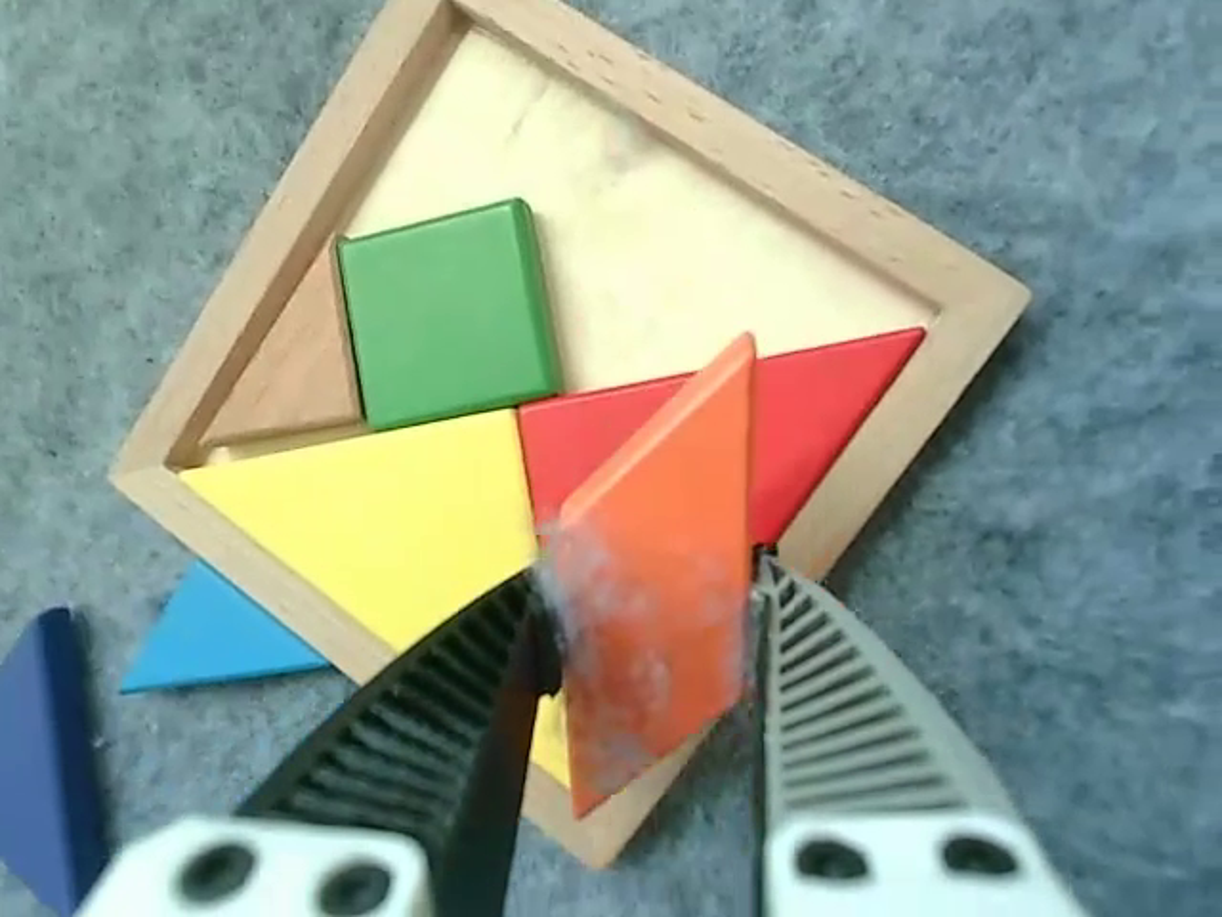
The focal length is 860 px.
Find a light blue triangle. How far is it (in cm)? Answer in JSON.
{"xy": [222, 629], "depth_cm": 16.3}
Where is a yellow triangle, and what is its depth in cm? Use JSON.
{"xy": [371, 518], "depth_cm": 15.5}
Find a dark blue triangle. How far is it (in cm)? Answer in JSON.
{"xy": [48, 746], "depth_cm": 17.2}
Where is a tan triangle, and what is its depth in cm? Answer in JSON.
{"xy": [287, 371], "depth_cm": 15.8}
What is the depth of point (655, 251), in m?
0.151
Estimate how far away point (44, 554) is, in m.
0.182
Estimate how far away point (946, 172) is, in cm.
14.3
